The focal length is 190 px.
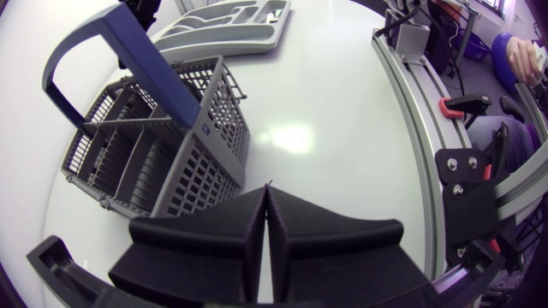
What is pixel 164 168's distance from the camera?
0.542 feet

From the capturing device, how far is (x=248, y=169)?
228 millimetres

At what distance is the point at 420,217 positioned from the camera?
15.1 cm

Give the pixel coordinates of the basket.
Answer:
[163, 150]

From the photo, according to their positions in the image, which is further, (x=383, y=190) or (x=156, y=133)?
(x=383, y=190)

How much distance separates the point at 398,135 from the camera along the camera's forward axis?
8.30 inches

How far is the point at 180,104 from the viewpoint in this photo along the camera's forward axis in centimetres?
11.0

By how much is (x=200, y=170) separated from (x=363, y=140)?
7.41 inches

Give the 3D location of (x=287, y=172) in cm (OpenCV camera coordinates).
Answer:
(2.4, 3.8, 21.7)

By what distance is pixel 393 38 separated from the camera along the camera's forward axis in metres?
0.238

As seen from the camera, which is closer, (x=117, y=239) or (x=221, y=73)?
(x=221, y=73)

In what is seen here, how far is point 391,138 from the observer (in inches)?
8.29

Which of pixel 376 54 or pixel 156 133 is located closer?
pixel 156 133

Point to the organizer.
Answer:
(217, 25)

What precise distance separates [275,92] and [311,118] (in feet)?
0.241

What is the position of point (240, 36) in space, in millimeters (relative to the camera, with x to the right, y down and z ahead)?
(-57, -228, 384)

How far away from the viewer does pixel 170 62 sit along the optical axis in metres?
0.369

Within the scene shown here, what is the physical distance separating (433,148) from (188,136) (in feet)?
0.761

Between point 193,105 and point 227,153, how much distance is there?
0.203 ft

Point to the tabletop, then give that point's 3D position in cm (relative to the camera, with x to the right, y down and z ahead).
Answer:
[343, 128], at (9.9, -1.4, 23.3)
